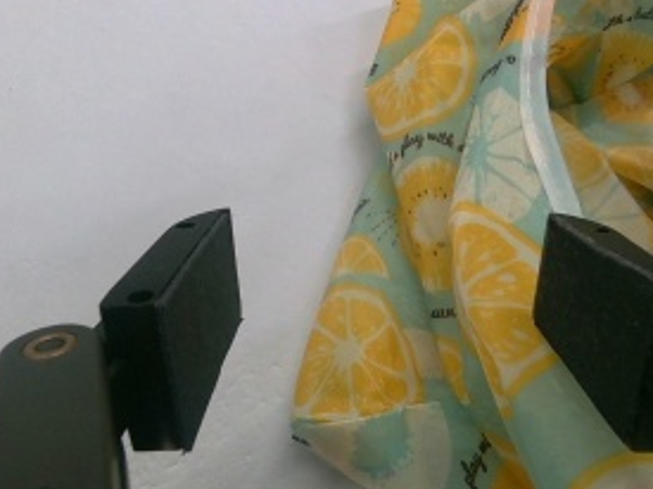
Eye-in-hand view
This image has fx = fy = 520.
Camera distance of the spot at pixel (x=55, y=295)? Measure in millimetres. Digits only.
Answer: 168
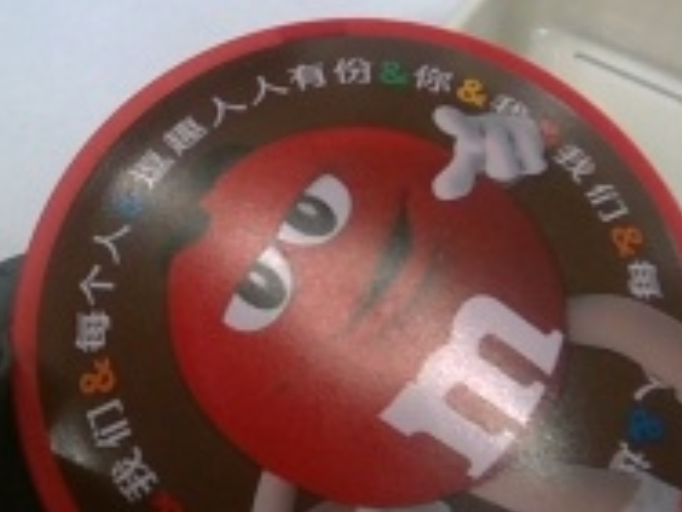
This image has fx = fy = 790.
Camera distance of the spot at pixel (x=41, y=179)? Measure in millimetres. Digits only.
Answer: 242
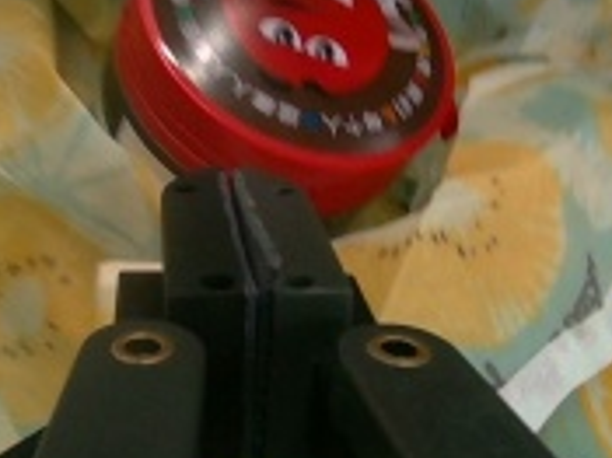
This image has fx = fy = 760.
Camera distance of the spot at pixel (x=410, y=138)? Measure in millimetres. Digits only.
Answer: 141
